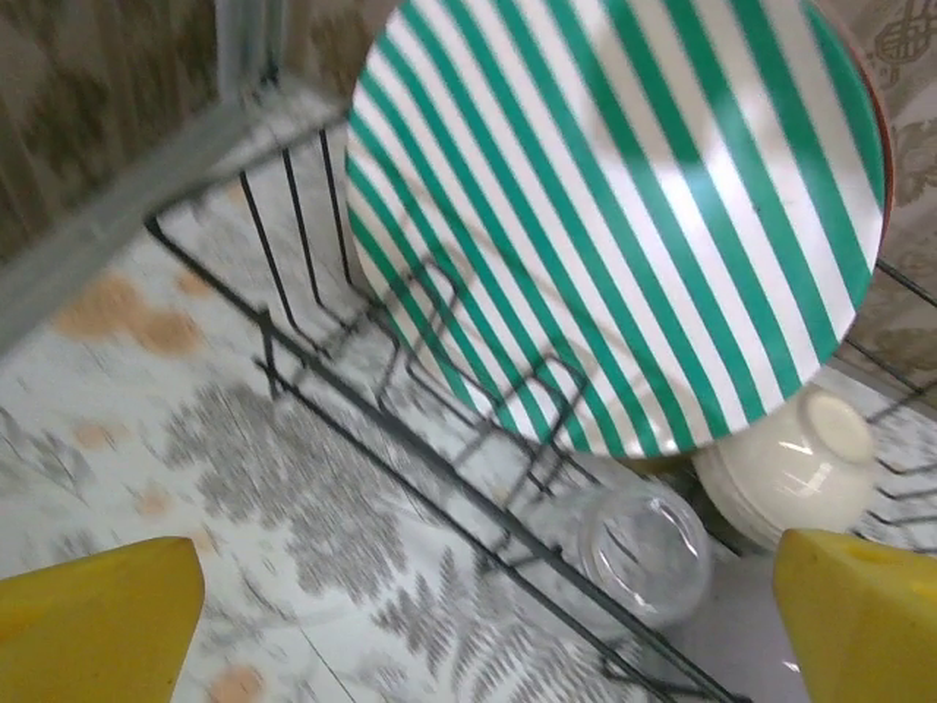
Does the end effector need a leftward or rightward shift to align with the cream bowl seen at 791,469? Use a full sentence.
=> To bring the tool in line with the cream bowl seen at 791,469, nudge it right.
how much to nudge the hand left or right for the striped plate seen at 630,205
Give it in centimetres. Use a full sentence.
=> The lateral move that lines the hand up with the striped plate seen at 630,205 is 6.7cm to the right.
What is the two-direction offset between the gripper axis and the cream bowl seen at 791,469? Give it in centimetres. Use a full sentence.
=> The alignment correction needed for the cream bowl seen at 791,469 in the gripper's own frame is 17.5cm to the right and 12.5cm down.
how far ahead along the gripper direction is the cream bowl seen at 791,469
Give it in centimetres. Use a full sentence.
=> Moving straight along its axis, the tool tip reaches the level of the cream bowl seen at 791,469 after 18.7cm.
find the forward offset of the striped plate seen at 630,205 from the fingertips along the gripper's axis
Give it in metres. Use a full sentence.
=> Looking down the gripper's axis, the fingertips are behind the striped plate seen at 630,205 by 0.186m.
